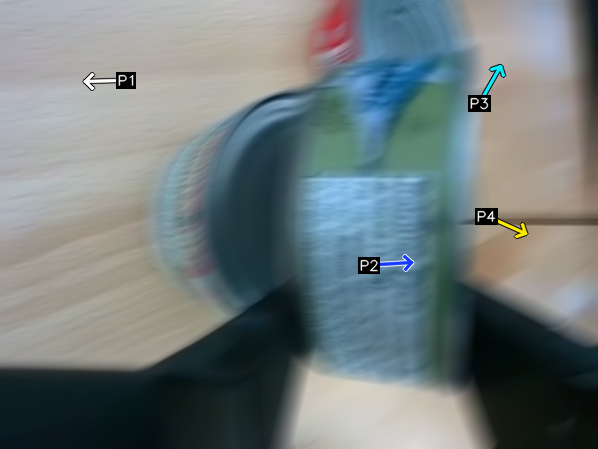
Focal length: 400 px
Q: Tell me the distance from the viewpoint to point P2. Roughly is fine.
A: Approx. 7 cm
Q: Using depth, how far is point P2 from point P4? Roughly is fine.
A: Approx. 40 cm
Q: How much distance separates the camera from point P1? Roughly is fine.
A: Approx. 15 cm
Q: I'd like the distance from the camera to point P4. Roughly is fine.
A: Approx. 41 cm
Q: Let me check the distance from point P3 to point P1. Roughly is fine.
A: Approx. 37 cm
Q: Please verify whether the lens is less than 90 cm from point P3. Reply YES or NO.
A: YES
